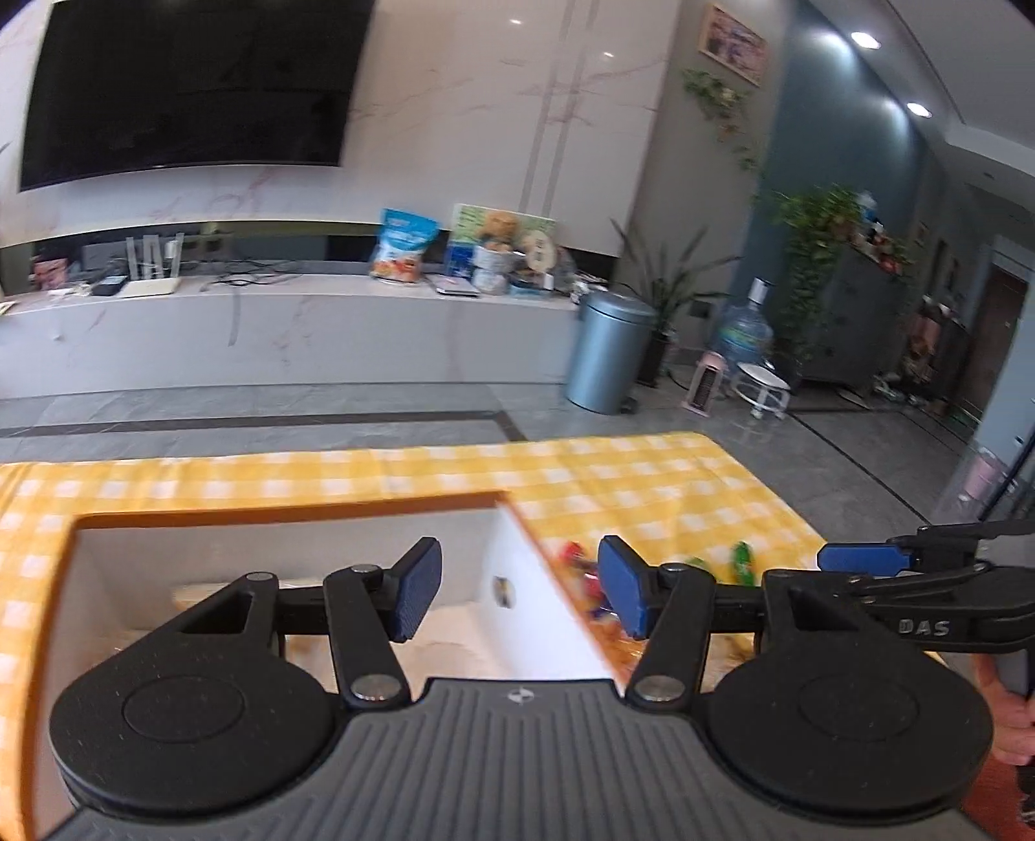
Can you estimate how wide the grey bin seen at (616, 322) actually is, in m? Something like 0.238 m.
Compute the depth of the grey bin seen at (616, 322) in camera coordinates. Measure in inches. Looks like 62.1 in.
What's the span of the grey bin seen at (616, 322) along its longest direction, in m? Roughly 0.428 m at its longest.
